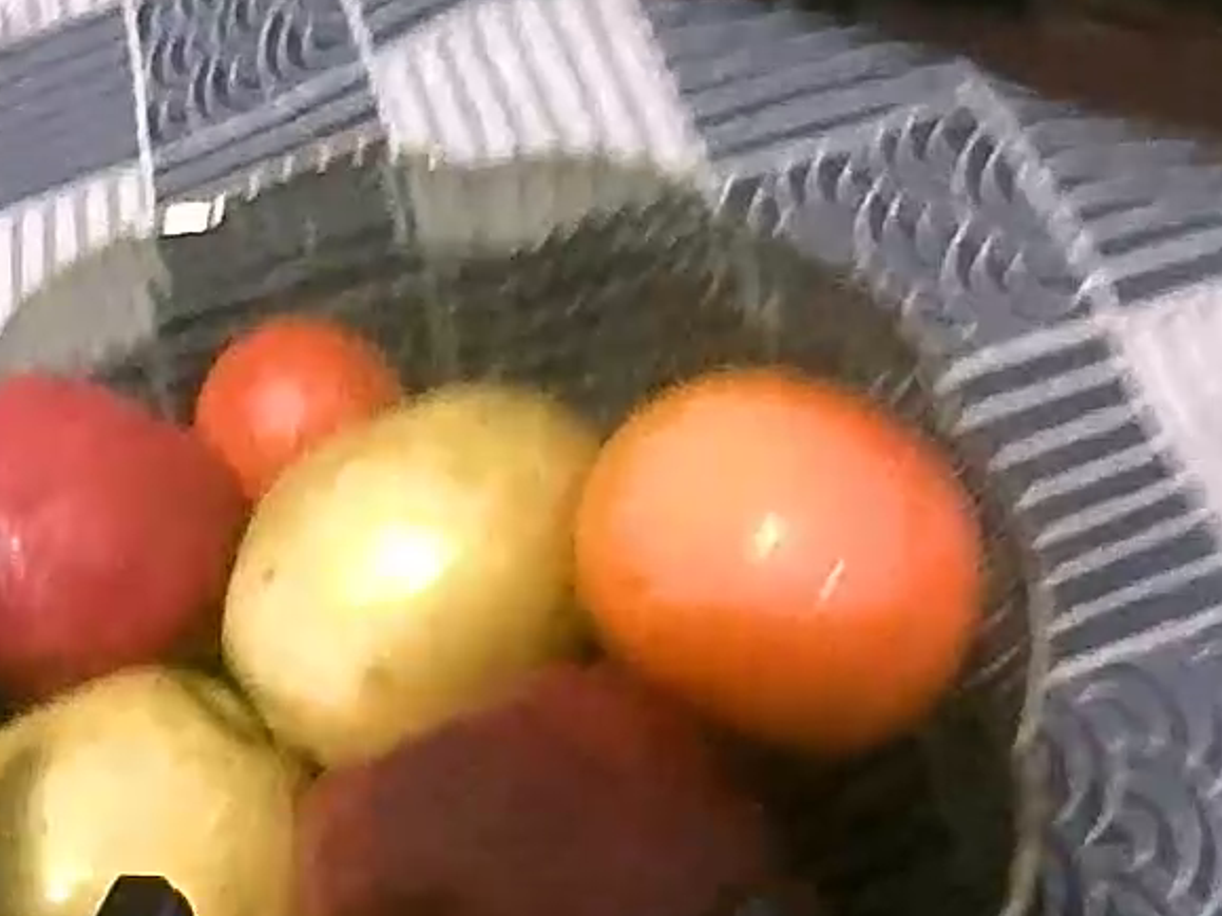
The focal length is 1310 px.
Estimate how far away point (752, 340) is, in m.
0.269
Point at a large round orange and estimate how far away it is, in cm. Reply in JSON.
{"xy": [775, 545], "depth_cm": 18.5}
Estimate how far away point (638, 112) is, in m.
0.309
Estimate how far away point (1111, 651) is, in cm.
22.4
